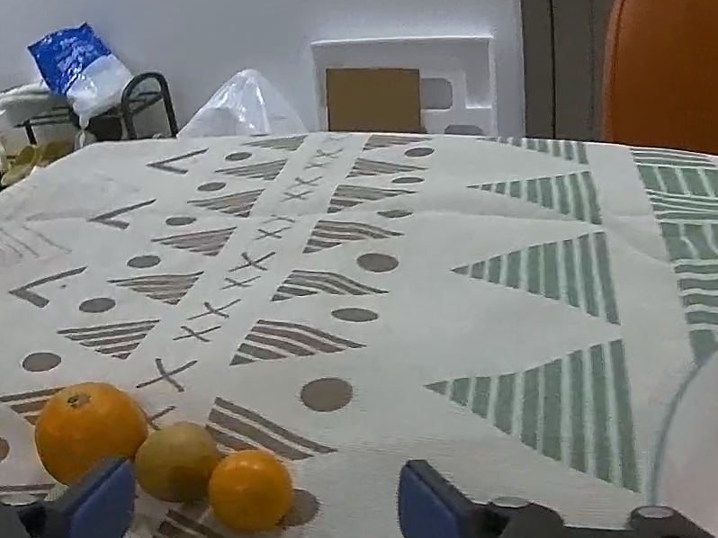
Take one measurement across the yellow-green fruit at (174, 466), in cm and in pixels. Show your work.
Physical size ~ 2.8 cm
Edge pixels: (160, 500), (192, 423)
Size in pixels = sqrt((192 - 160)**2 + (500 - 423)**2) = 83 px
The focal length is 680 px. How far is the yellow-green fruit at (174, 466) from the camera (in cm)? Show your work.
Depth = focal length * physical size / size in pixels = 680 * 2.8 / 83 = 22.9 cm
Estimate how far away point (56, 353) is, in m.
0.293
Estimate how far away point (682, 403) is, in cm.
15.9
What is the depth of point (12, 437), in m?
0.257
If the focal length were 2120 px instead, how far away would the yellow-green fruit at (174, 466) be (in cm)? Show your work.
Depth = focal length * physical size / size in pixels = 2120 * 2.8 / 83 = 71.5 cm
